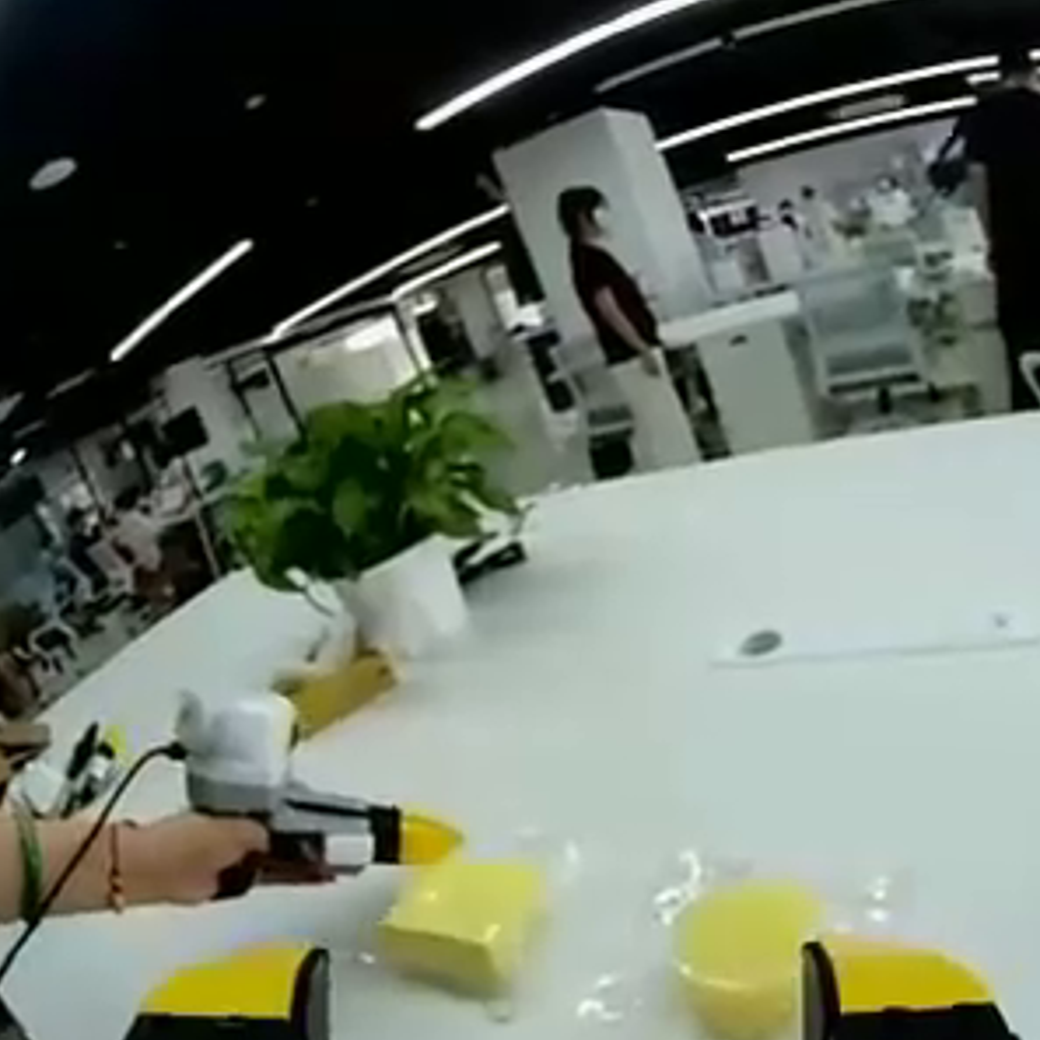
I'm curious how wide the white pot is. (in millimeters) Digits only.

135

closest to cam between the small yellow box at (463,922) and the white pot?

small yellow box

